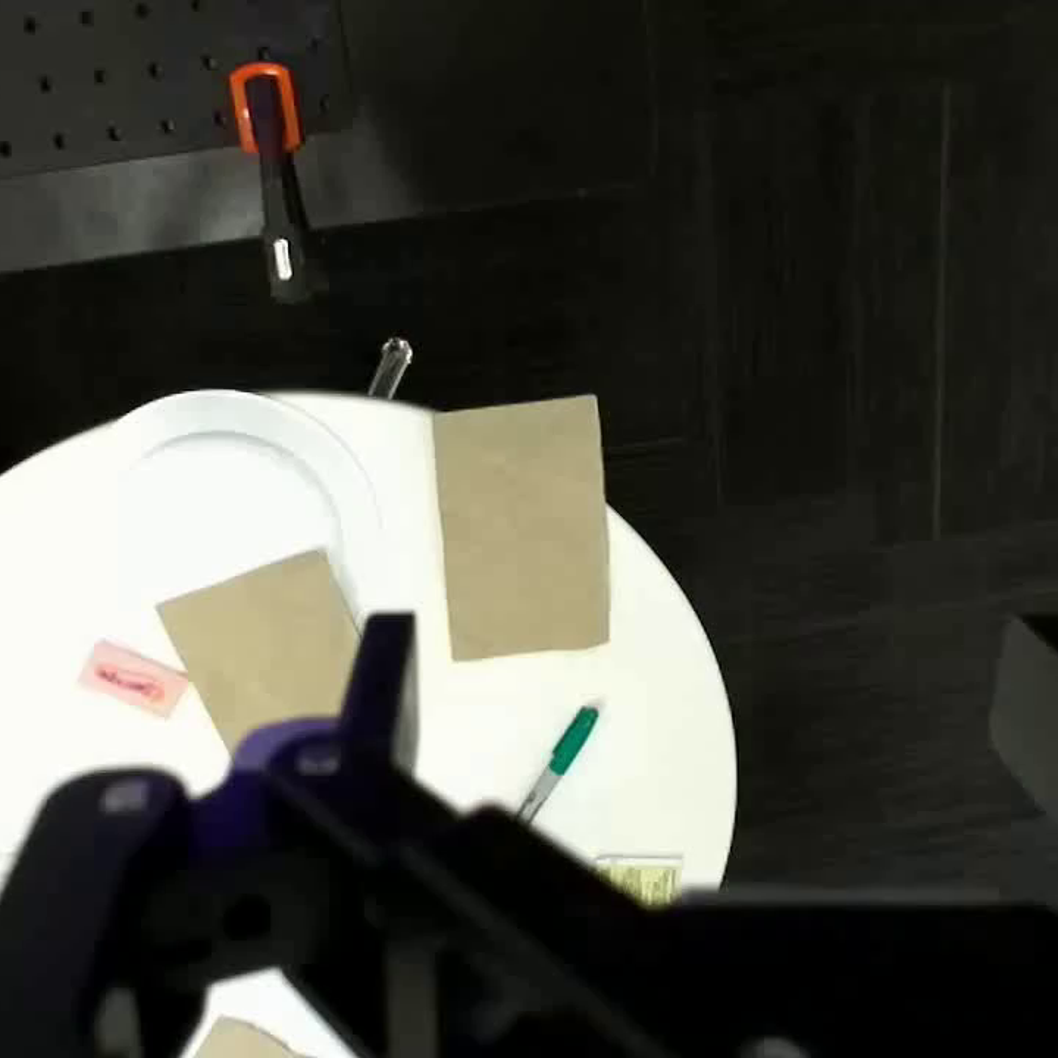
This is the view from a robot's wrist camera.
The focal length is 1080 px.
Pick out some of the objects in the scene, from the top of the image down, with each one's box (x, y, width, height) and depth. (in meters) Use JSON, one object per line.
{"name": "orange black clamp", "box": [229, 62, 94, 241], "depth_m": 0.500}
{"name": "white plate", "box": [107, 391, 282, 229], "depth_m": 0.638}
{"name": "brown paper napkin", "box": [433, 395, 175, 265], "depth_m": 0.667}
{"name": "brown paper napkin", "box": [157, 551, 200, 200], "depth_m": 0.668}
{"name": "pink packet", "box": [78, 641, 112, 78], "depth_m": 0.665}

